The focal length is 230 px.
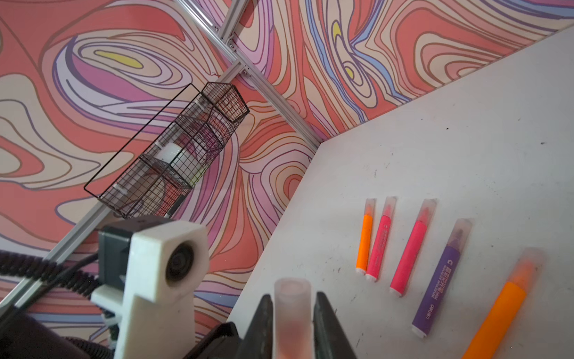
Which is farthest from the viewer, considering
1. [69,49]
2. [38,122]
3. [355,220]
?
[69,49]

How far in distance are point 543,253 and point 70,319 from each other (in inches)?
30.24

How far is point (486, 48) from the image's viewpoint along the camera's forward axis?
44.3 centimetres

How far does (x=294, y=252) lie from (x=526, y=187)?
0.405m

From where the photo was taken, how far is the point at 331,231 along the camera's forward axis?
48.2 centimetres

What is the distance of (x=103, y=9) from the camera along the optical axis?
0.598 m

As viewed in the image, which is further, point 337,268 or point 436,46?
point 436,46

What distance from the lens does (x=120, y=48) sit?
60.5cm

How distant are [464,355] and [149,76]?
2.590 feet

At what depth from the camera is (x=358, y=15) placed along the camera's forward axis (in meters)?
0.516

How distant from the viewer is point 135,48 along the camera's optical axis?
0.623 m

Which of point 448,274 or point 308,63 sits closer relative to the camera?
point 448,274

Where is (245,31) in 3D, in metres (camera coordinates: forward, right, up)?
(0.703, -0.124, 0.420)

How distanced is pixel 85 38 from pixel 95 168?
302mm

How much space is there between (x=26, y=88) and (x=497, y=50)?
3.176 feet

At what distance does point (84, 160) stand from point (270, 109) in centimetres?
52.5

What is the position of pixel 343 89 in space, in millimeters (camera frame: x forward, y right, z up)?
(674, 167, 246)

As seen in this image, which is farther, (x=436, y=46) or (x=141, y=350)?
(x=436, y=46)

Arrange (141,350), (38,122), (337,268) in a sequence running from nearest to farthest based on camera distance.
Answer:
(141,350) < (337,268) < (38,122)

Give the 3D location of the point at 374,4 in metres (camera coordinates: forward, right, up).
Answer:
(0.486, 0.187, 0.350)

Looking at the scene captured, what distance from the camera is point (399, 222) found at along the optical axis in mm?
366

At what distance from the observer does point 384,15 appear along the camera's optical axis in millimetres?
490

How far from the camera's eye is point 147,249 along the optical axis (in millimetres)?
110
